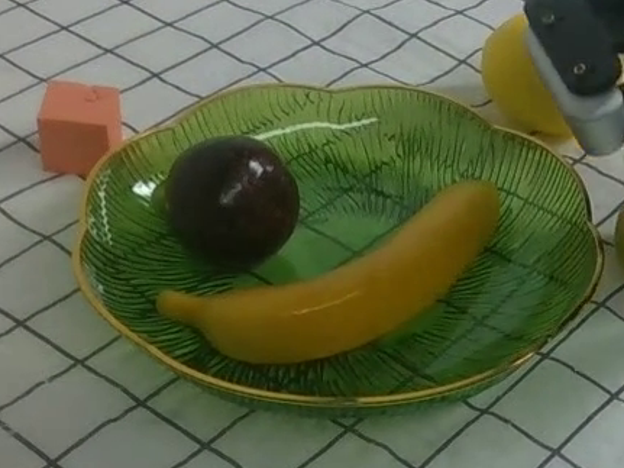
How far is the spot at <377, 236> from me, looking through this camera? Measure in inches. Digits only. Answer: 27.4
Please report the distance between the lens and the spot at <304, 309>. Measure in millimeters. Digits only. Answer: 574
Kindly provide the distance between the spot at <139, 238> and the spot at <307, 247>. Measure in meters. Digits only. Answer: 0.086
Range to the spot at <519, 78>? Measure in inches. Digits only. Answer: 29.5
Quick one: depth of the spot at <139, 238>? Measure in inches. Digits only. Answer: 26.1
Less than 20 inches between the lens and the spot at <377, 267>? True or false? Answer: false
